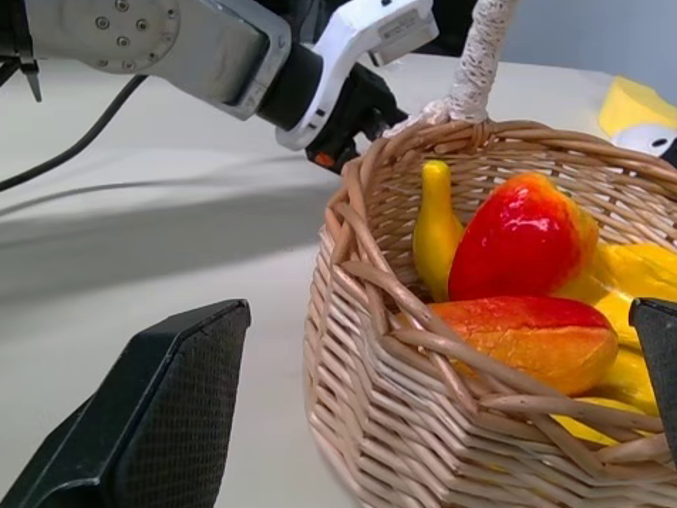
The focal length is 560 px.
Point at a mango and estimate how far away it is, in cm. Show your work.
Location: (531, 336)
Edge pixels: (471, 298), (609, 366)
Size in pixels = √((609 − 471)² + (366 − 298)²) = 154 px
Real size ≈ 6.1 cm
Depth = focal length × real size / size in pixels = 560 × 6.1 / 154 = 22.2 cm
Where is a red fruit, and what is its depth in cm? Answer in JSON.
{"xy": [516, 236], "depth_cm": 24.5}
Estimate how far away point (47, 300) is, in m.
0.266
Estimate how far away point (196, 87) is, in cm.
29.6
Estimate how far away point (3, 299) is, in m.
0.262
